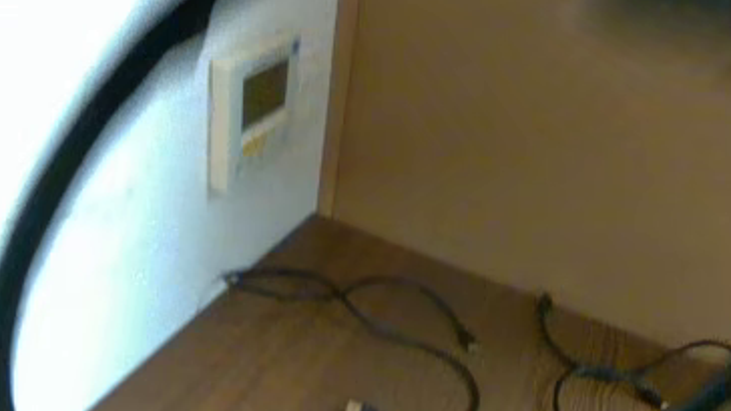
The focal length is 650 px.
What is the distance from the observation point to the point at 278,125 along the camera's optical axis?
66.9 cm

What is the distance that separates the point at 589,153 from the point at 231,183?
0.370m

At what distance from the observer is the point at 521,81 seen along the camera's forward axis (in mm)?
692

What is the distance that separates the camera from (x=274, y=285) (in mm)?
732

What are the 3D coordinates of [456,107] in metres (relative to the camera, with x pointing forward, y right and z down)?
(0.738, 0.103, -0.109)

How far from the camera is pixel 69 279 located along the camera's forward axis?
0.483 meters

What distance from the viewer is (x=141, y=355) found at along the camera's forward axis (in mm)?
604

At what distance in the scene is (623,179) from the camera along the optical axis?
68.0cm

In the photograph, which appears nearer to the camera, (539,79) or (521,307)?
(539,79)

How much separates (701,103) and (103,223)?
1.778 feet

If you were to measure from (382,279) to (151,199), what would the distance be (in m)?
0.315

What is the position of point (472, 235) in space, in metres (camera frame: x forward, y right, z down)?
(0.796, 0.132, 0.038)

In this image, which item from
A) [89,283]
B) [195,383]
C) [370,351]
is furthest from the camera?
[370,351]

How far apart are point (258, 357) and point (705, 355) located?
1.656ft

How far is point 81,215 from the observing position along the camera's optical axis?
47.3 cm

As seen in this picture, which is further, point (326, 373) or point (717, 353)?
point (717, 353)

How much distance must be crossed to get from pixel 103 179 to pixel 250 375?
23.5 cm

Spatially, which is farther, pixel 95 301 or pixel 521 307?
pixel 521 307

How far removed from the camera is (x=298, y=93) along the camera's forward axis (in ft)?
2.358

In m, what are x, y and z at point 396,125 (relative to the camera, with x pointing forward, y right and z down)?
(0.785, 0.038, -0.094)

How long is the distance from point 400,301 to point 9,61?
47.0cm

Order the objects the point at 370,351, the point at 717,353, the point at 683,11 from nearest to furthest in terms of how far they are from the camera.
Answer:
1. the point at 683,11
2. the point at 370,351
3. the point at 717,353

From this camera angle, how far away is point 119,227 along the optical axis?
518 millimetres
